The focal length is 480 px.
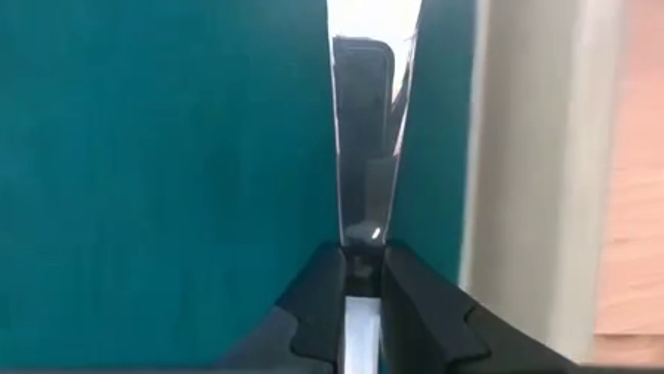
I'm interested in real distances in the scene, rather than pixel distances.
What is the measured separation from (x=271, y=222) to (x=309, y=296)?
0.049 meters

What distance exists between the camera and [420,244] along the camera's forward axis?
0.122 meters

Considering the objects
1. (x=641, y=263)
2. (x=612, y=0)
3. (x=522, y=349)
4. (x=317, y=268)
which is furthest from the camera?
(x=641, y=263)

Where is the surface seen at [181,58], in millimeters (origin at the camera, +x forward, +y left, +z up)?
(115, 37, 31)

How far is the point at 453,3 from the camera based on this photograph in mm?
112

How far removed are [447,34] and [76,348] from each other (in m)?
0.123

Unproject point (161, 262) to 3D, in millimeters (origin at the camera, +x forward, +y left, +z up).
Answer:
(123, 44, -19)

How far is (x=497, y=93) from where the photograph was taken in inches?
4.67

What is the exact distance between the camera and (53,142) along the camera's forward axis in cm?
11.8

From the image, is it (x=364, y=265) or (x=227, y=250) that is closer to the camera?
(x=364, y=265)

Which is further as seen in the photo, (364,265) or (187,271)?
(187,271)

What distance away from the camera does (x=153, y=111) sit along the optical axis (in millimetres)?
117

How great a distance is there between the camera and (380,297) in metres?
0.096

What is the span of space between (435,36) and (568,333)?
0.081m

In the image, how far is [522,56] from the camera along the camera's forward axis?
0.114 metres

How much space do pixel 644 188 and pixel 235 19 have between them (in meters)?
0.113

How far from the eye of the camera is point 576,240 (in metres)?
0.118
